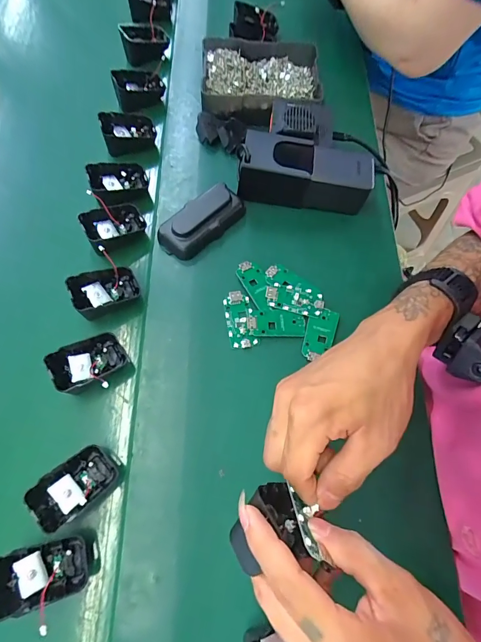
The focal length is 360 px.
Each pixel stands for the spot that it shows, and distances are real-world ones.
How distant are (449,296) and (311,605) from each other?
22.5cm

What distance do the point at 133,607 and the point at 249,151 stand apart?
456mm

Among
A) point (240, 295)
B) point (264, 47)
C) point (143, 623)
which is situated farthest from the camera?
point (264, 47)

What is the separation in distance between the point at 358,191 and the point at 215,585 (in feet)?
1.389

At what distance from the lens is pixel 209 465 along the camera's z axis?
343mm

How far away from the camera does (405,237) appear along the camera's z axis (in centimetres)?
122.5

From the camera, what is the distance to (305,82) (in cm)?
50.5

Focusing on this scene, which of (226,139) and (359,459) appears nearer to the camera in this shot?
(359,459)

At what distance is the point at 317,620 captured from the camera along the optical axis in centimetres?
17.3

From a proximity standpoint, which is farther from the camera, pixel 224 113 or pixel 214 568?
pixel 224 113

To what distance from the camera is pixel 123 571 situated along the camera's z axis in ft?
1.003

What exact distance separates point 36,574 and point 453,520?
0.364m

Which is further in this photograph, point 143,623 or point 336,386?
point 143,623

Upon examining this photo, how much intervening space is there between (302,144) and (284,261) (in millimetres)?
140

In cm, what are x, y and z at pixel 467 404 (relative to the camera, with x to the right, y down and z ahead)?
(18.9, 7.0, 30.2)

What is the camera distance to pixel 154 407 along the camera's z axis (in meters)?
0.358

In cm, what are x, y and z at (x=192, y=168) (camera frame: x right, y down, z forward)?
(-6.3, -20.0, 47.5)

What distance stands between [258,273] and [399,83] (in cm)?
45.4

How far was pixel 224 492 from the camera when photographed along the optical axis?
336 millimetres

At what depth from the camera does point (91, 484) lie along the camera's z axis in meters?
0.332

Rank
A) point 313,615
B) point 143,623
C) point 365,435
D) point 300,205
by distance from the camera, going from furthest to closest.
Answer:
point 300,205
point 143,623
point 365,435
point 313,615

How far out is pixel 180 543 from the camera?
31.8cm

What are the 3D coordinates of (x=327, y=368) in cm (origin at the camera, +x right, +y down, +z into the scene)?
(5.7, 3.1, 23.7)
